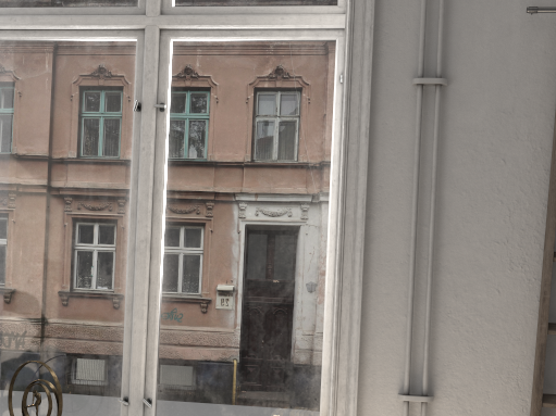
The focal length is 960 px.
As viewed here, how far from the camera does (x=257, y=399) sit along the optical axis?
13.5 ft

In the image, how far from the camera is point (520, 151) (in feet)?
11.6

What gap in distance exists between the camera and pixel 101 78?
171 inches

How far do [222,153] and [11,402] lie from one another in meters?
1.44

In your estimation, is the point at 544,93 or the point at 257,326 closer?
the point at 544,93

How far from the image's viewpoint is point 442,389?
11.5 ft

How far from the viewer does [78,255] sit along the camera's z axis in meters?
4.31

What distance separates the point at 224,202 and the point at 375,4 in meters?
1.10

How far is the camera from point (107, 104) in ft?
14.2

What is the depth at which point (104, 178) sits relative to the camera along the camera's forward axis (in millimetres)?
4313

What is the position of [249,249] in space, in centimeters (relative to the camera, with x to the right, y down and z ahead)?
(-12, 18, 419)

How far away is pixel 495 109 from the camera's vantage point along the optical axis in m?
3.57

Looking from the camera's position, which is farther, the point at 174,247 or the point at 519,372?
the point at 174,247

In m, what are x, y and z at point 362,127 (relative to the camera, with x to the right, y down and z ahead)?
(0.31, -0.30, 3.61)

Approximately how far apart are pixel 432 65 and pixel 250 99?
928 mm

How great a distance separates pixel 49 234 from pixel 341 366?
1.55 m

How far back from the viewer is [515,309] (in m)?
3.50

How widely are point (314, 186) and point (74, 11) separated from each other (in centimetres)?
134

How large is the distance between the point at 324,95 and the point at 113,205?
41.4 inches

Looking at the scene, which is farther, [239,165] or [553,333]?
[239,165]

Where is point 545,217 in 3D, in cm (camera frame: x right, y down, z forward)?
(97, 4, 351)
